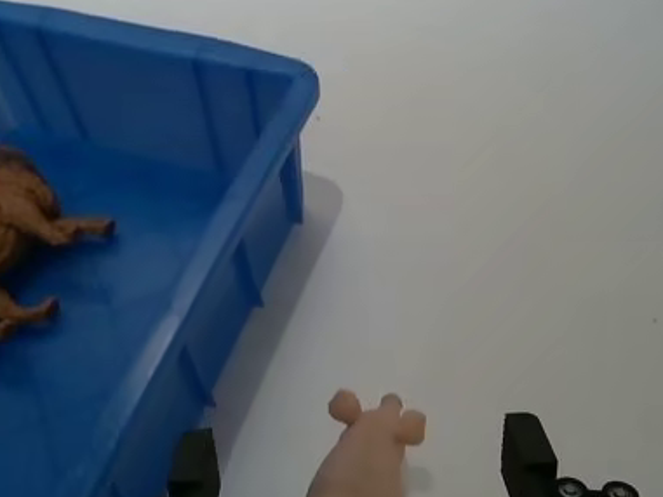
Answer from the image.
Which of the box at (133, 28) and pixel (592, 73) is at the greater distance from the camera? Use a full sentence. Out of the box at (133, 28) and pixel (592, 73), the one further from the camera is pixel (592, 73).
How far does the camera sit from pixel (557, 237) in mm? Use a full sentence. The camera depth at pixel (557, 237) is 306 mm.
Between pixel (40, 138) and pixel (596, 452), which is further from where the shot was taken? Use a full sentence. Ranking pixel (596, 452) and pixel (40, 138) by depth, the farther comes out as pixel (40, 138).
What distance is there between the box at (133, 28) and pixel (592, 73) in mm? Use a full sentence. Pixel (592, 73) lies at a distance from the box at (133, 28) of about 237 mm.
Give me the depth of pixel (536, 456). Report lengths in mm. Use a full sentence. Seen from the camera, pixel (536, 456) lies at a depth of 159 mm.
What's the depth of pixel (14, 337) in this frame in mm? Use a full sentence. Pixel (14, 337) sits 276 mm from the camera.
What's the distance from my viewpoint to pixel (4, 282) in mm? Use a full sentence. Pixel (4, 282) is at a depth of 293 mm.
